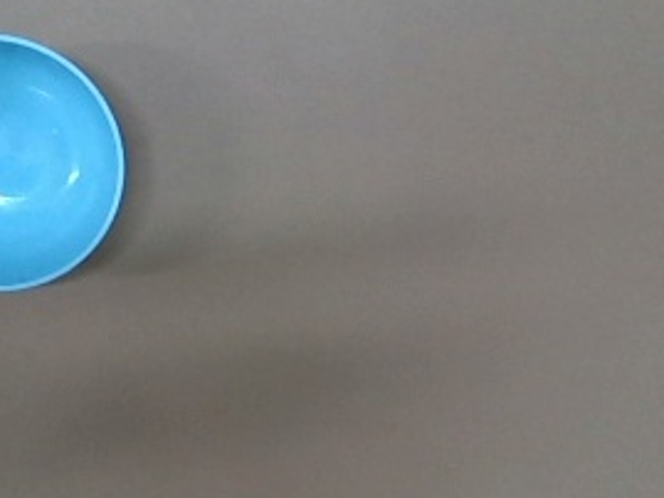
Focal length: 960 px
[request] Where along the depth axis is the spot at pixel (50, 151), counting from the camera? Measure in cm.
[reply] It's about 53 centimeters away.
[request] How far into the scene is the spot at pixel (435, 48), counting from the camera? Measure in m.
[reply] I'd say 0.55 meters.
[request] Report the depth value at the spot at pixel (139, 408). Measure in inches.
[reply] It's 23 inches away.
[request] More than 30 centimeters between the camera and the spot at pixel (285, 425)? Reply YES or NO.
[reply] YES
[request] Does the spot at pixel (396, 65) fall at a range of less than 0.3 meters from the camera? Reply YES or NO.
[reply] NO
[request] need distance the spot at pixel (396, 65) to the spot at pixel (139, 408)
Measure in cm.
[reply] I get 25 centimeters.
